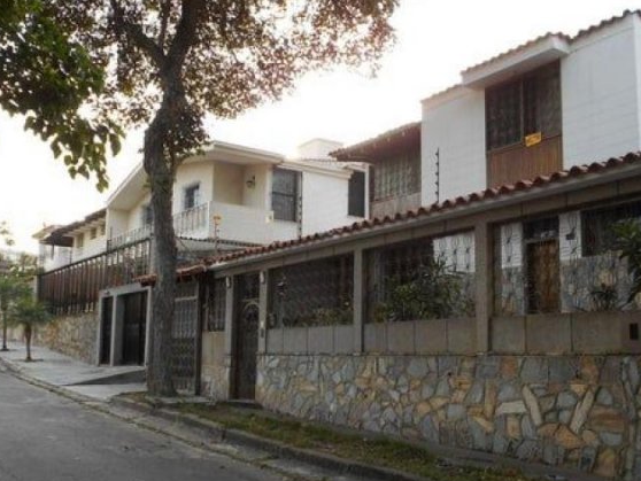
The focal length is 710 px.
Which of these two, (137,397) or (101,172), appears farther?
(137,397)

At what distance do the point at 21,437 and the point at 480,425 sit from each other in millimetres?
6253

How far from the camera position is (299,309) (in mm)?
13171

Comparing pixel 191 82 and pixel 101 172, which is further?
pixel 191 82

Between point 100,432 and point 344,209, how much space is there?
671 inches

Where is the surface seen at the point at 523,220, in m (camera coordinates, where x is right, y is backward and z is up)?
(2.50, -8.89, 0.24)

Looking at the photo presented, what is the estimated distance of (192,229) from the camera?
24627 millimetres

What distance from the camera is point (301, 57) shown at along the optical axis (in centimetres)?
1630

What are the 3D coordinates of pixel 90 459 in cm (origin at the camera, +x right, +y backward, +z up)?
(-279, -846, -265)

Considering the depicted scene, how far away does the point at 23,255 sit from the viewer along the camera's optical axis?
97.1ft

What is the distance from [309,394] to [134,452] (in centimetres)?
377

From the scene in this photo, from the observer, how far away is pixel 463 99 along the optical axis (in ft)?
52.7

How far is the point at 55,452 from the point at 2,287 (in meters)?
18.9

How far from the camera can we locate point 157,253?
48.5ft

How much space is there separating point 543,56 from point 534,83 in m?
0.78

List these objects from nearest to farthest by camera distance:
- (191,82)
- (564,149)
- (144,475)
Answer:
1. (144,475)
2. (564,149)
3. (191,82)

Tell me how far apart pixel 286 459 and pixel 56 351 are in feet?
76.6

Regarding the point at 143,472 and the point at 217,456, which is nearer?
the point at 143,472

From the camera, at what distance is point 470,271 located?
31.4ft

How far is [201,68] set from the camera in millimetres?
16467

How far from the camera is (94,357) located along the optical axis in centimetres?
2492

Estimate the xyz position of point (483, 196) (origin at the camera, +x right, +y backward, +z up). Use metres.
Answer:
(1.97, -8.73, 0.52)

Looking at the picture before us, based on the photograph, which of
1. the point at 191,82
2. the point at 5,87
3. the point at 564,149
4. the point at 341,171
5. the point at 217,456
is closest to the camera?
the point at 5,87
